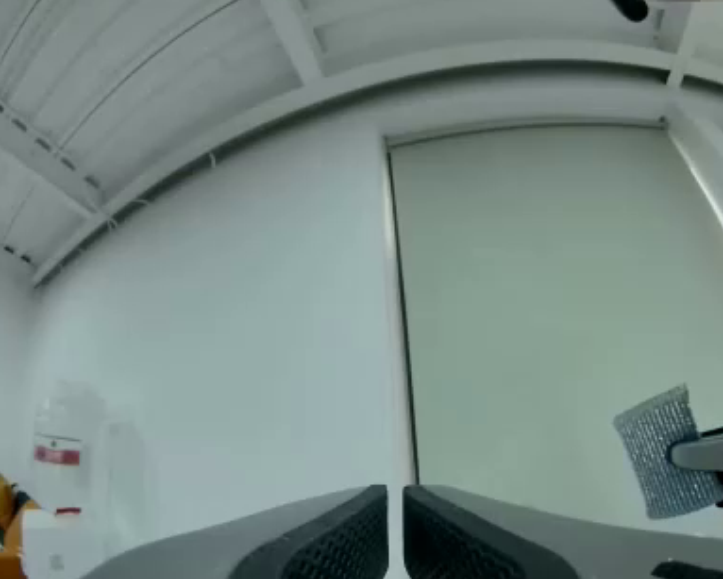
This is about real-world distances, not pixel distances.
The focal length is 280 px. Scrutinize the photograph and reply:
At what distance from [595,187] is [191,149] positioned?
2.015 m

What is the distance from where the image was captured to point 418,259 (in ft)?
3.243

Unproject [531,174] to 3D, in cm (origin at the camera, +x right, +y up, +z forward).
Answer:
(67.8, 49.9, 104.9)

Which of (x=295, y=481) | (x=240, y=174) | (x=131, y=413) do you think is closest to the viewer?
(x=295, y=481)

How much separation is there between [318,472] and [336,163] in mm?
1178

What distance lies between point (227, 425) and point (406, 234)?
896 mm

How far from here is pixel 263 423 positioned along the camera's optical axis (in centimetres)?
74.6

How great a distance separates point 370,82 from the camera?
4.207 feet

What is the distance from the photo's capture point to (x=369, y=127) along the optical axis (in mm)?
1309

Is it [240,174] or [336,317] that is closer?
[336,317]

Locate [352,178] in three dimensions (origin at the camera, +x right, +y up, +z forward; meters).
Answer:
(-0.041, 0.448, 1.143)

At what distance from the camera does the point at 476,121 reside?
4.269 ft

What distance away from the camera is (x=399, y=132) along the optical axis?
4.586ft

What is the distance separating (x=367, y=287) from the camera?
0.856 metres

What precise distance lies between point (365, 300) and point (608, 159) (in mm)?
1256

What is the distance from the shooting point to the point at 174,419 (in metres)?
0.861

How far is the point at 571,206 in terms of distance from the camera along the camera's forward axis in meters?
0.918

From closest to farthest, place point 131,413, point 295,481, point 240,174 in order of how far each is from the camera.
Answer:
point 295,481, point 131,413, point 240,174

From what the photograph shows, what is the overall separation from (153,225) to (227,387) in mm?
1361

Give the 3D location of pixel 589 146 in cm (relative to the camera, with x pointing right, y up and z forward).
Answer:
(101.7, 71.6, 105.5)

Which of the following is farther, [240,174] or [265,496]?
[240,174]

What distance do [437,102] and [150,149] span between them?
1.774 m
